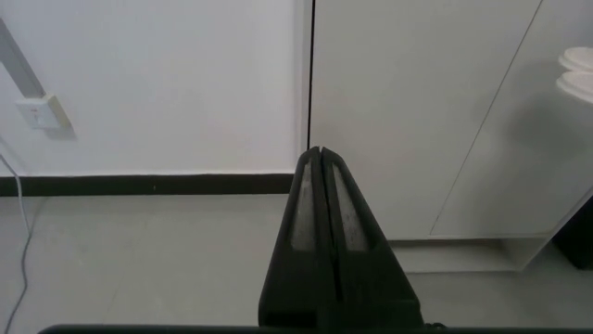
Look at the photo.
I want the one farther from the camera, point column 491, row 276 or point column 561, row 108.

point column 491, row 276

Can you tell how far point column 127, row 187 is from the camera? I need it in inches. A rough figure will do.

roughly 33 inches

Could you tell me how far apart point column 491, row 276 and point column 561, row 108 really are? I need it in inches. A rough figure will do.

roughly 17 inches

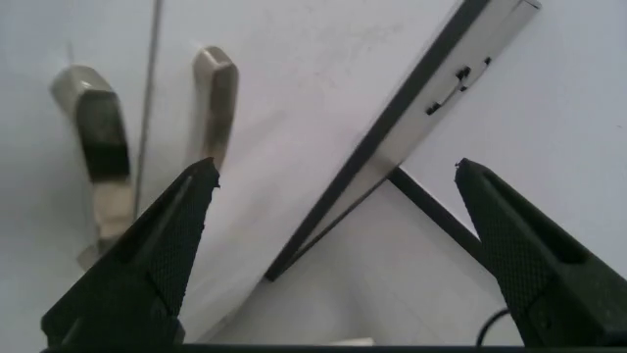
Can you tell how far point column 602, row 19 is from the camera? I need it in inches. A rough figure will do.

roughly 27 inches

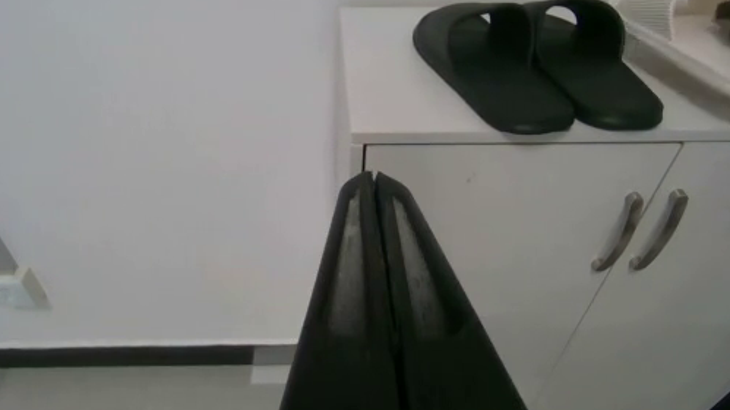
Can you tell how far point column 378, row 2 is from the camera? I need it in inches. A rough figure will do.

roughly 23 inches

